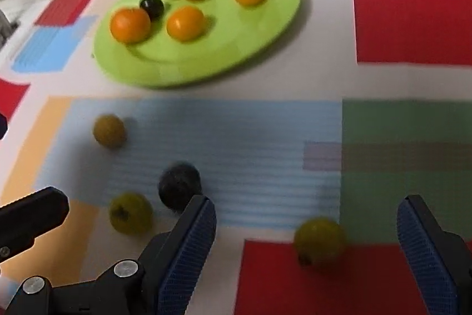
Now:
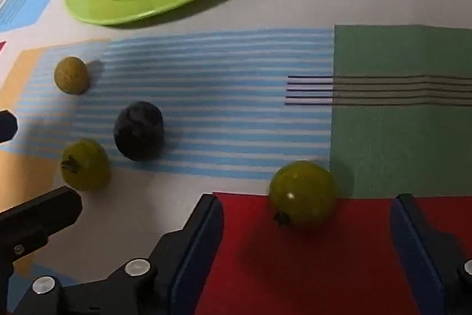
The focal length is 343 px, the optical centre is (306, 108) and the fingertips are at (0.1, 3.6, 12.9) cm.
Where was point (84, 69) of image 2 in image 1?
[121, 126]
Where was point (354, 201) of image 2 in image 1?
[362, 247]
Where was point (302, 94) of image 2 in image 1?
[316, 160]
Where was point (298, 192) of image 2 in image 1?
[316, 239]
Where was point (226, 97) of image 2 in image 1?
[253, 160]
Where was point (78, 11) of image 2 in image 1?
[105, 65]
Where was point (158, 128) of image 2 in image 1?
[196, 186]
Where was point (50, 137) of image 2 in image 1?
[89, 184]
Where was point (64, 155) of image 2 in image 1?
[113, 204]
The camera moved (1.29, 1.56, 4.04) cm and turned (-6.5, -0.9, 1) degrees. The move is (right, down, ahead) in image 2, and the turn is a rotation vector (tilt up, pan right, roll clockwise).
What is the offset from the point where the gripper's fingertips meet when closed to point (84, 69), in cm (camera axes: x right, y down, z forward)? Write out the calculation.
Same point in image 1: (121, 126)
Lens distortion: too large to triangulate
Depth: about 19.4 cm
Right of the camera: about -14.9 cm
Down from the camera: about -2.6 cm
From the fingertips = (right, down, depth) - fingertips = (-14.9, -2.6, 19.4) - (0.1, 3.6, 12.9) = (-15.0, -6.2, 6.5) cm
Between the fingers? no
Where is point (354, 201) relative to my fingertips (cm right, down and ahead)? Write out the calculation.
Same point in image 1: (362, 247)
Lens distortion: too large to triangulate
Depth: about 14.9 cm
Right of the camera: about 2.1 cm
Down from the camera: about 4.2 cm
From the fingertips = (right, down, depth) - fingertips = (2.1, 4.2, 14.9) - (0.1, 3.6, 12.9) = (2.0, 0.6, 2.0) cm
Between the fingers? no
